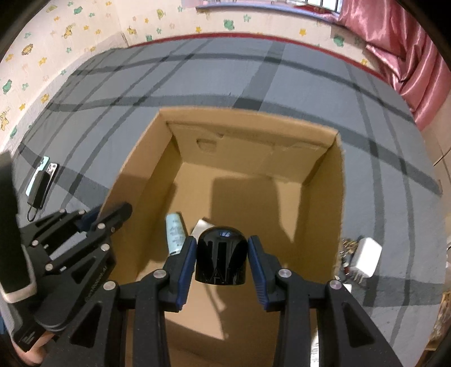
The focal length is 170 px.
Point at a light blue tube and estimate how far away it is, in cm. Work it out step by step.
Pixel: (175, 230)
Endpoints: (166, 234), (185, 233)
Size in pixels = √((185 − 166)² + (234 − 233)²) = 19 px
Actual size ≈ 2.5 cm
Distance = focal length × actual size ÷ size in pixels = 170 × 2.5 ÷ 19 = 22.4 cm
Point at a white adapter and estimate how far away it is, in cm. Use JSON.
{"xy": [365, 257], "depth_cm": 17.5}
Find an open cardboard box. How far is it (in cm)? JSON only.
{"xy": [248, 118], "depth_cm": 17.1}
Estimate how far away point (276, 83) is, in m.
0.373
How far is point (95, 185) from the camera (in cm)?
29.1
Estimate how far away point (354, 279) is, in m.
0.178
